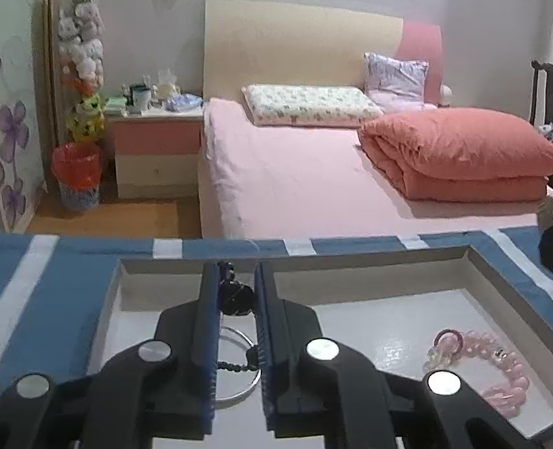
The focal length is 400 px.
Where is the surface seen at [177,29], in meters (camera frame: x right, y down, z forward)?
(-0.514, -1.032, 1.878)

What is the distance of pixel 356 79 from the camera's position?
213.0cm

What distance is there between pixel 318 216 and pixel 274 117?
0.786 metres

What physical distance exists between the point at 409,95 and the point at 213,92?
1105mm

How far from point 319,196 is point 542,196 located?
90.9 centimetres

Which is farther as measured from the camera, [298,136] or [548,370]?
[298,136]

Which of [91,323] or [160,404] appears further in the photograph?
[91,323]

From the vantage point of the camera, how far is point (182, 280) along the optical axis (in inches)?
11.89

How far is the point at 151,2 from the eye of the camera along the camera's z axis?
5.818 ft

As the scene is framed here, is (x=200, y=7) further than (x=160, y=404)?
Yes

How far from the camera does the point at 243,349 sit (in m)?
0.267

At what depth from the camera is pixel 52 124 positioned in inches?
73.86

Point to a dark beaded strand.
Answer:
(236, 306)

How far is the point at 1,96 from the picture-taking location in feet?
4.180

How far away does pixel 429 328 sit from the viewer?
0.298 metres

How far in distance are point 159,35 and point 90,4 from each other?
1.390 feet

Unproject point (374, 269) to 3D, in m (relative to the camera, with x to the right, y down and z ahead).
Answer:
(0.085, 0.040, 0.337)

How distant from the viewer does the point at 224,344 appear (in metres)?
0.270
